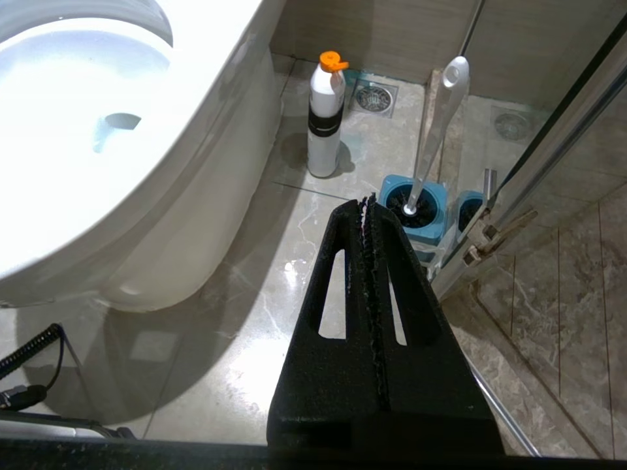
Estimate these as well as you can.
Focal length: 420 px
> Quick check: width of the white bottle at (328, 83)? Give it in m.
~0.057 m
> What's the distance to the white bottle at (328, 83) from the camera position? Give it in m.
~0.657 m
